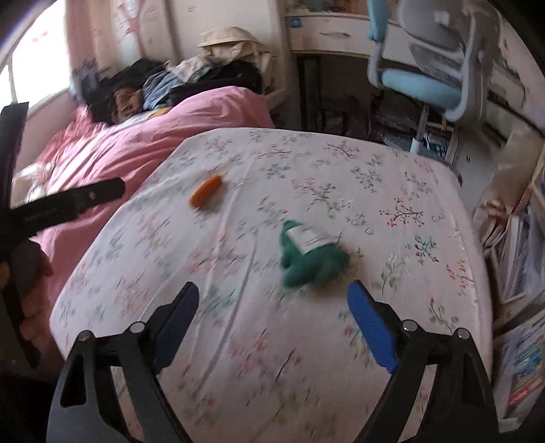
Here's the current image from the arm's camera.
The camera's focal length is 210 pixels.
From the camera, how far is the point at column 363, row 85? No need to be exact. -> 1.03 metres.
What's the depth to the green wrapper at column 308, row 254? No need to be exact. -> 0.16 metres.
How far does the camera sit from the orange wrapper at column 206, row 196? No need to be exact. -> 0.26 metres.
From where this photo was taken, how far away is the point at column 322, row 207? No need to be exact. -> 0.23 metres.
what is distance of the point at column 261, row 82 to the camera
No need to be exact. -> 0.72 metres.
Tell me the distance from the viewpoint to the point at column 326, row 67. No need to be exact. -> 1.05 metres.
